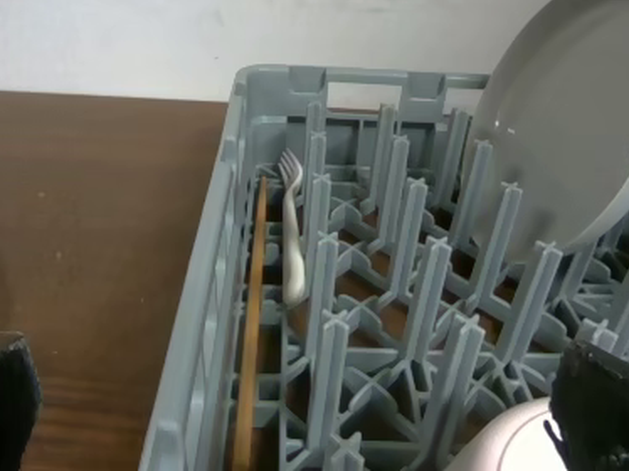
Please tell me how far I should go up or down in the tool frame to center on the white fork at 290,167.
Down by 11.1 centimeters.
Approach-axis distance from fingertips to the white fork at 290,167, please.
32.6 centimeters.
